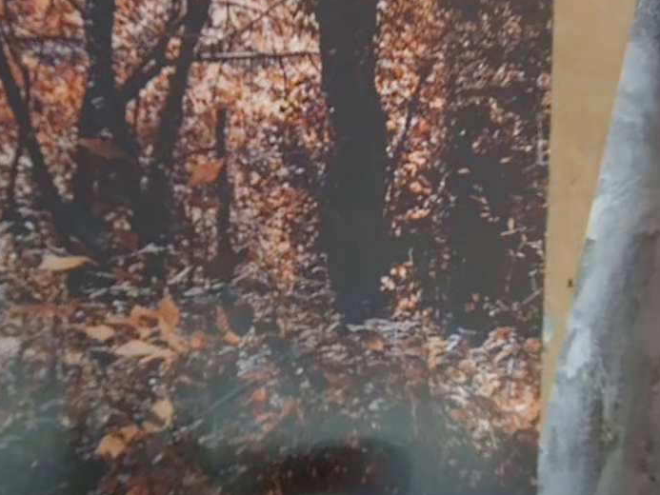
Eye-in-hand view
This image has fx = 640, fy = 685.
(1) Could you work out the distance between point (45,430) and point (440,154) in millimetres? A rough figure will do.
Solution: 91 millimeters
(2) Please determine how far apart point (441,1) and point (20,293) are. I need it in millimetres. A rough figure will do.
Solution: 101 millimeters
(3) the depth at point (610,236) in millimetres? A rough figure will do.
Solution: 156 millimeters
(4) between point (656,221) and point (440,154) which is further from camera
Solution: point (656,221)
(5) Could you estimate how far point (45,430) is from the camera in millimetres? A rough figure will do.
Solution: 113 millimeters
